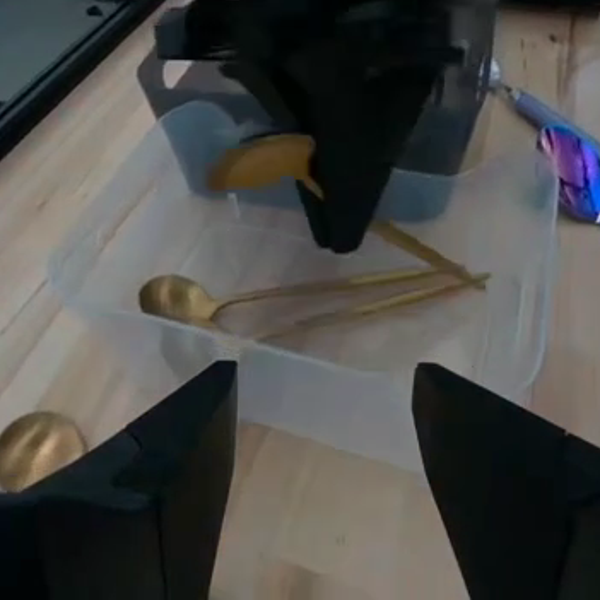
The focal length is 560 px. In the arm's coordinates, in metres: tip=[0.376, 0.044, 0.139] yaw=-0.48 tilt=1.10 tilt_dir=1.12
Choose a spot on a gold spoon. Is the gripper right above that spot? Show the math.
Gold spoon: pixel (175, 300)
Where the gripper would land: (337, 598)
Offset right in the picture ≈ -0.073 m
Offset up in the picture ≈ 0.132 m
Picture right, in the arm's axes = (cos(yaw), sin(yaw)) = (cos(-0.48), sin(-0.48)) = (0.887, -0.462)
Picture up, in the arm's axes = (-sin(yaw), cos(yaw)) = (0.462, 0.887)
Move = offset right * picture right + offset up * picture up = -0.073 * (0.887, -0.462) + 0.132 * (0.462, 0.887) = (-0.004, 0.151) m
Target = tip + move = (0.376, 0.044) + (-0.004, 0.151) = (0.372, 0.195) m
Distance to move = sqrt((-0.004)^2 + 0.151^2) = 0.151 m
Lined up (within 0.02 m)? 0.151 >= 0.02, so no
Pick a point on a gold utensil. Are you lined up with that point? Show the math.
Gold utensil: pixel (38, 445)
Where the gripper would land: (337, 598)
Offset right in the picture ≈ -0.129 m
Offset up in the picture ≈ 0.060 m
Picture right, in the arm's axes = (cos(yaw), sin(yaw)) = (cos(-0.48), sin(-0.48)) = (0.887, -0.462)
Picture up, in the arm's axes = (-sin(yaw), cos(yaw)) = (0.462, 0.887)
Move = offset right * picture right + offset up * picture up = -0.129 * (0.887, -0.462) + 0.060 * (0.462, 0.887) = (-0.087, 0.113) m
Target = tip + move = (0.376, 0.044) + (-0.087, 0.113) = (0.289, 0.157) m
Distance to move = sqrt((-0.087)^2 + 0.113^2) = 0.143 m
Lined up (within 0.02 m)? 0.143 >= 0.02, so no
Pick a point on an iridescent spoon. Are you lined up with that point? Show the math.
Iridescent spoon: pixel (585, 182)
Where the gripper would land: (337, 598)
Offset right in the picture ≈ 0.160 m
Offset up in the picture ≈ 0.211 m
Picture right, in the arm's axes = (cos(yaw), sin(yaw)) = (cos(-0.48), sin(-0.48)) = (0.887, -0.462)
Picture up, in the arm's axes = (-sin(yaw), cos(yaw)) = (0.462, 0.887)
Move = offset right * picture right + offset up * picture up = 0.160 * (0.887, -0.462) + 0.211 * (0.462, 0.887) = (0.239, 0.113) m
Target = tip + move = (0.376, 0.044) + (0.239, 0.113) = (0.615, 0.157) m
Distance to move = sqrt(0.239^2 + 0.113^2) = 0.264 m
Lined up (within 0.02 m)? 0.264 >= 0.02, so no
